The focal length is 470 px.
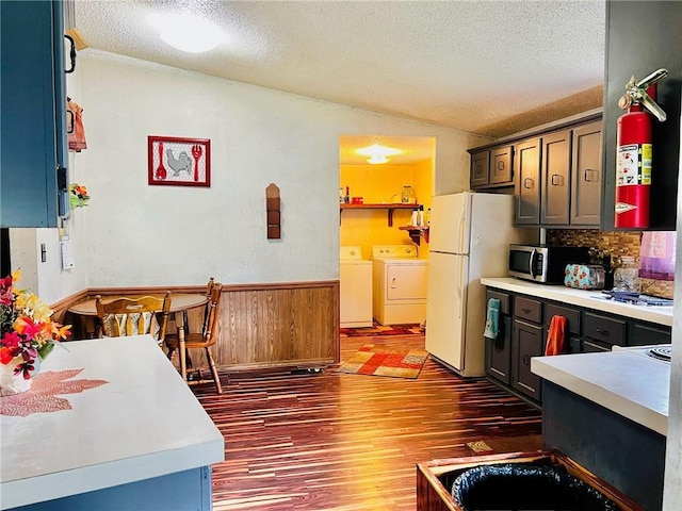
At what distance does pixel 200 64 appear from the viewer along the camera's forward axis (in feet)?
12.5

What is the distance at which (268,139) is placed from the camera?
13.9ft

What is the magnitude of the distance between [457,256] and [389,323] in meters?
2.47

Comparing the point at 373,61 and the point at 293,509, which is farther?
the point at 373,61

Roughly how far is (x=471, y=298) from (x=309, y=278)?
1.46 metres

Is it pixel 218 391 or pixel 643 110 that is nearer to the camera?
pixel 643 110

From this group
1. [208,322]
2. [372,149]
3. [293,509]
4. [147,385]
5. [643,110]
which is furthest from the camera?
[372,149]

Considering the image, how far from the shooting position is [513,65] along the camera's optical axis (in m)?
2.98

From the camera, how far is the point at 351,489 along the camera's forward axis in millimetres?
2381

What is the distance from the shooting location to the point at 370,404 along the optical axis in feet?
11.6

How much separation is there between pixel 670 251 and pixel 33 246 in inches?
149

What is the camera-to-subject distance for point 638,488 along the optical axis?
124 centimetres

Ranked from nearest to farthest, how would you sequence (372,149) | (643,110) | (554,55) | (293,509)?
(643,110) → (293,509) → (554,55) → (372,149)

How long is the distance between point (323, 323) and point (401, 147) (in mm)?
2192

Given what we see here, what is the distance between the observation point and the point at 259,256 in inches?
169

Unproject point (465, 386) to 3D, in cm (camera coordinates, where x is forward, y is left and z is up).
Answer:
(394, -103, -109)

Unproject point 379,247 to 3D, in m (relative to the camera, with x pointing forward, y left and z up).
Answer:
(6.95, -0.57, 0.12)

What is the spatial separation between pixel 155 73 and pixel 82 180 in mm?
1063

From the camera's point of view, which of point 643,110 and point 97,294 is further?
point 97,294

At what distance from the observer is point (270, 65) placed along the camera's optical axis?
3607mm

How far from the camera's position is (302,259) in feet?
14.4

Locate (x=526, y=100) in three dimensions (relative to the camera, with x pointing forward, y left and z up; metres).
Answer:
(3.63, -1.42, 1.19)

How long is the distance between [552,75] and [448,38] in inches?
32.3
